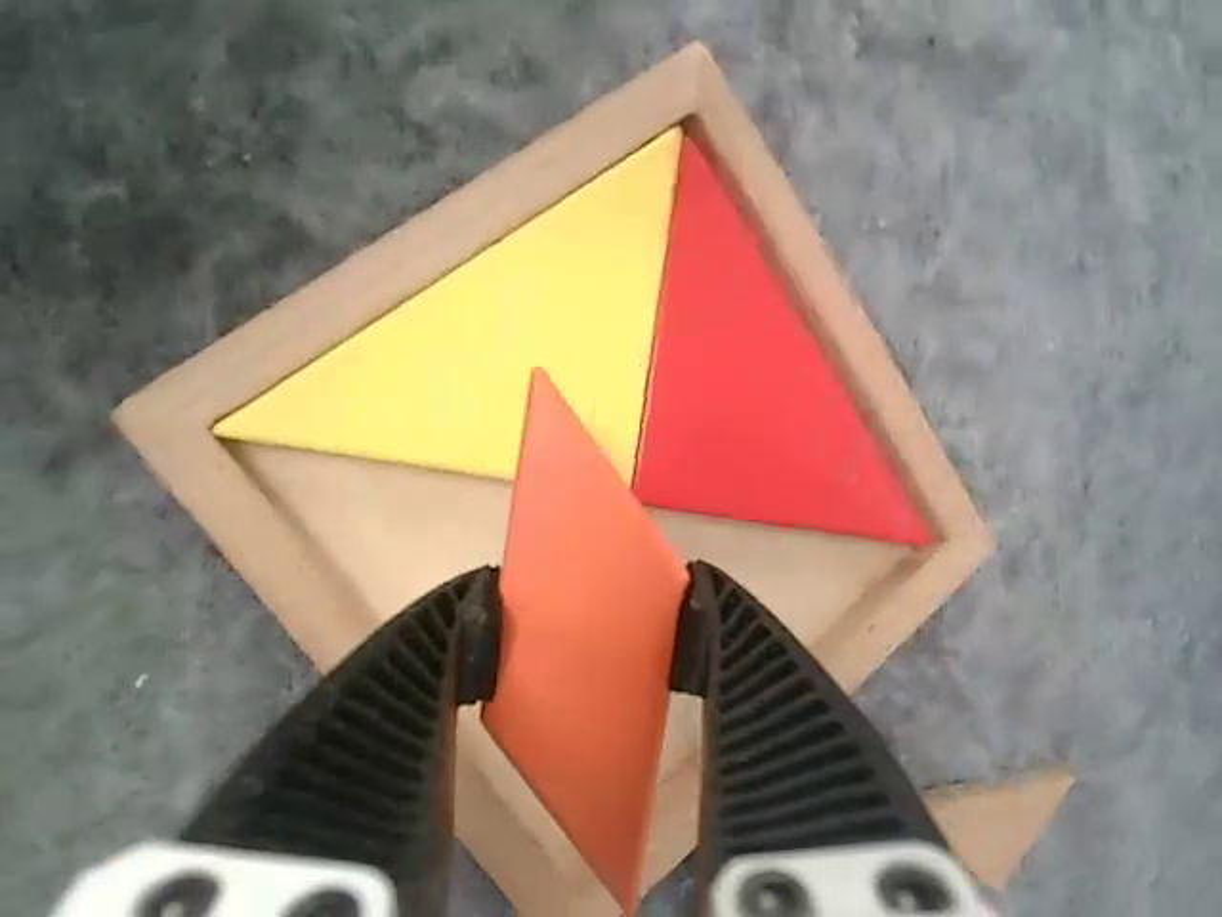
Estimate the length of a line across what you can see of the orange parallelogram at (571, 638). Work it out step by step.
Real size ≈ 2.4 cm
Opposite edges: (502, 628), (672, 654)
Apparent size = √((672 - 502)² + (654 - 628)²) = 172 px
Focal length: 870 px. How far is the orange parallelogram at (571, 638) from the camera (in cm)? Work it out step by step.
Distance = focal length · real size / apparent size = 870 · 2.4 / 172 = 12.1 cm
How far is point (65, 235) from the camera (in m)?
0.14
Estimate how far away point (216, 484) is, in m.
0.14
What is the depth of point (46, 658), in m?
0.14
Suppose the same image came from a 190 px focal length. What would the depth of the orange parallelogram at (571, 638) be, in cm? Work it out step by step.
Distance = focal length · real size / apparent size = 190 · 2.4 / 172 = 2.7 cm
